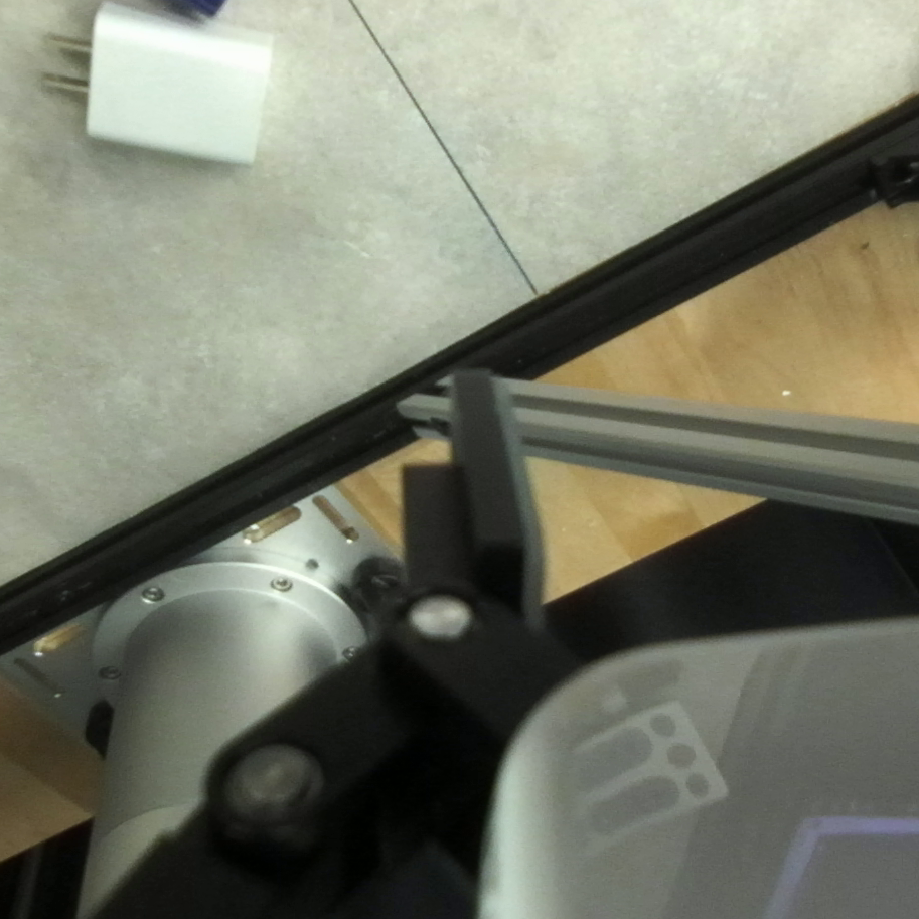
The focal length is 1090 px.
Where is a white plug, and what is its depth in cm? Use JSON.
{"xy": [172, 87], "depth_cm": 32.5}
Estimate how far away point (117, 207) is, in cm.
37.3
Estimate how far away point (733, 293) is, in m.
0.413
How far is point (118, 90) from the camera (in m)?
0.324
